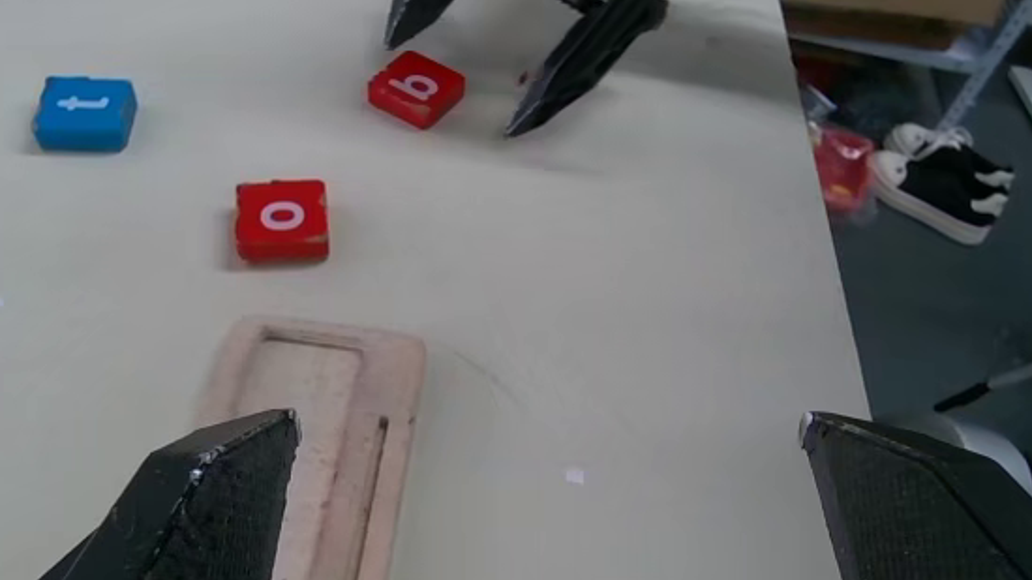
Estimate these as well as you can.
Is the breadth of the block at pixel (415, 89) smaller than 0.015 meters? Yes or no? No
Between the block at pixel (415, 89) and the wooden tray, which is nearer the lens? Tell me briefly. The wooden tray is nearer the lens.
